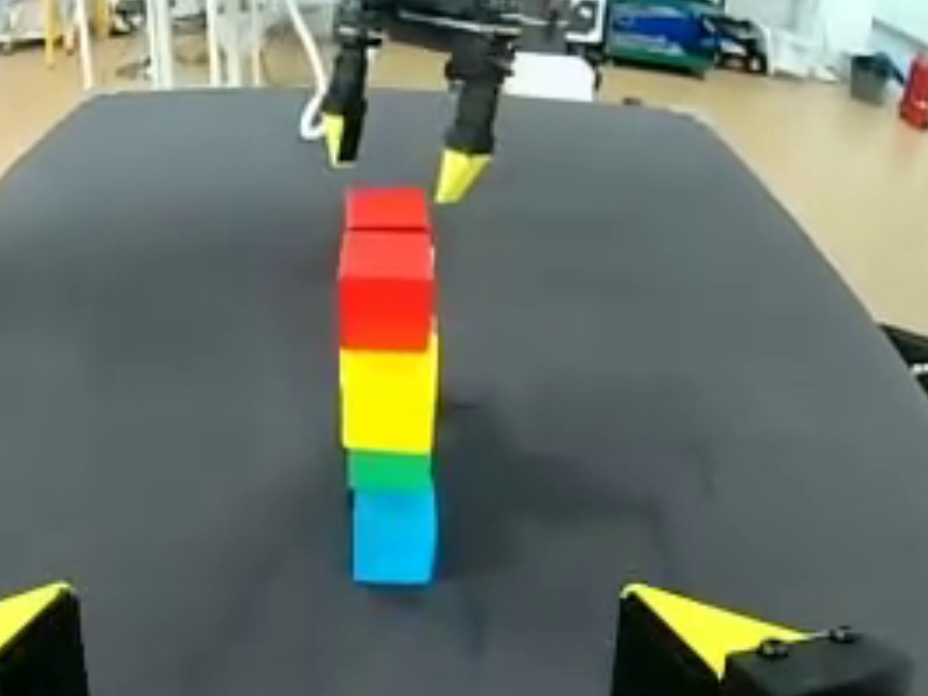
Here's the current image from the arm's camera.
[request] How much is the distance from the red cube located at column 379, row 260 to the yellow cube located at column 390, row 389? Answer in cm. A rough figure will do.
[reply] Best guess: 4 cm.
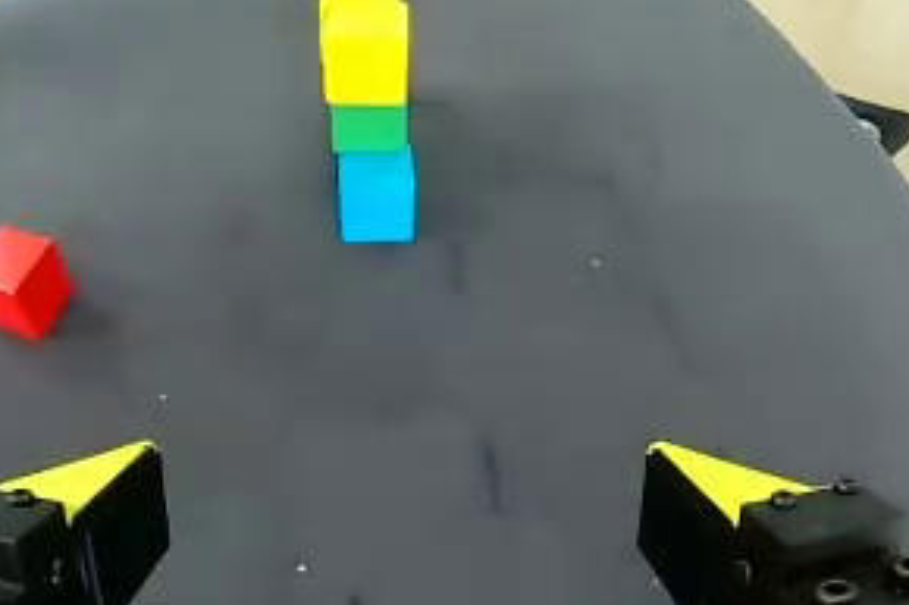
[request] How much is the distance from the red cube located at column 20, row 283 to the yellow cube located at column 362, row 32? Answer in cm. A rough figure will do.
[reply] Best guess: 16 cm.
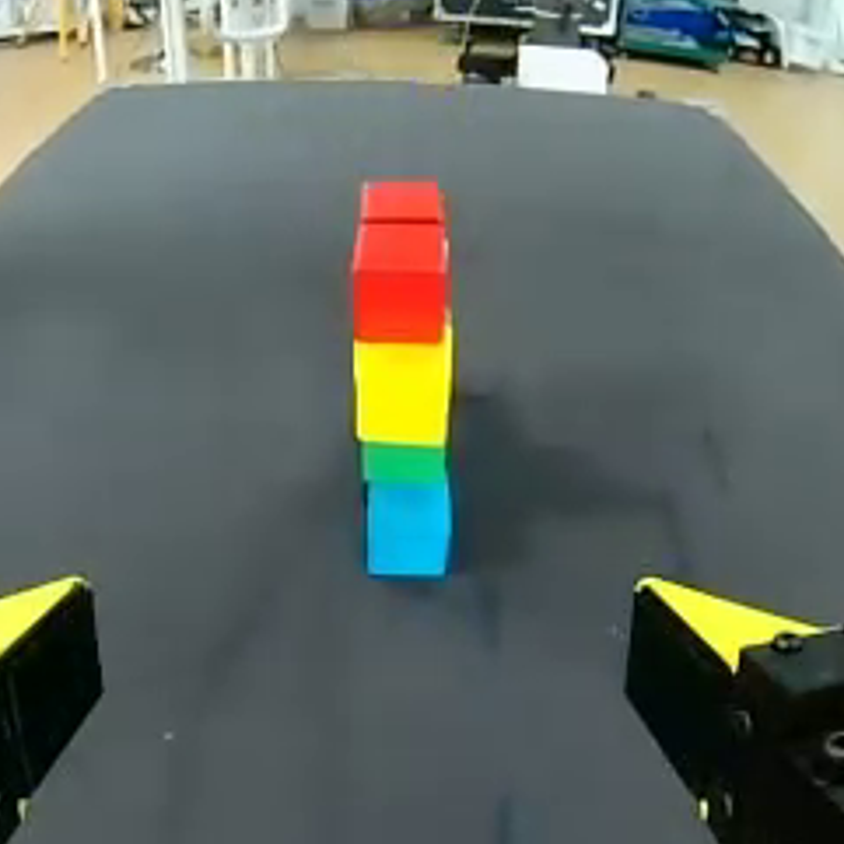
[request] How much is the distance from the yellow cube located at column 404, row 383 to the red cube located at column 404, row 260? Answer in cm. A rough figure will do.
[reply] Best guess: 4 cm.
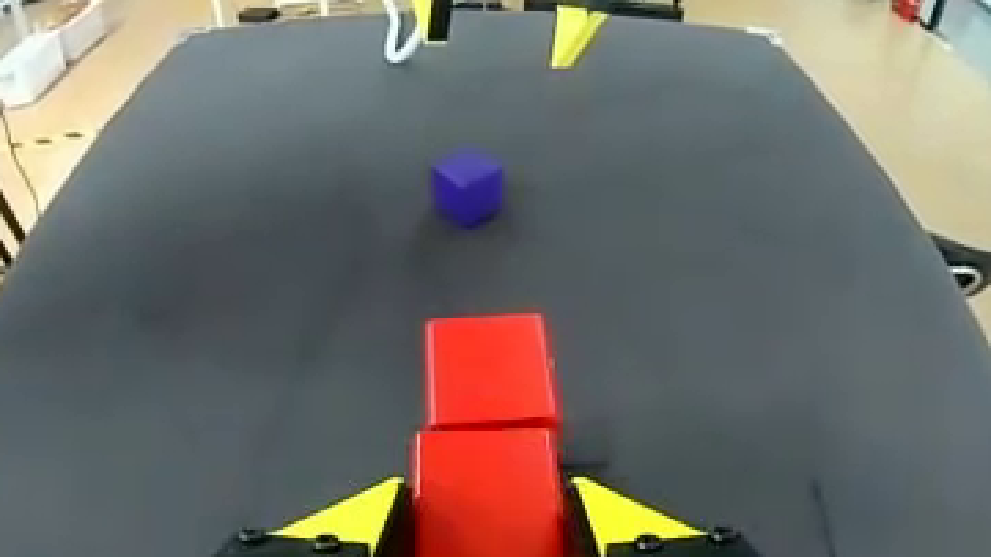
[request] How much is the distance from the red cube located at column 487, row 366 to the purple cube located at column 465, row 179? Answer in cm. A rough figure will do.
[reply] Best guess: 21 cm.
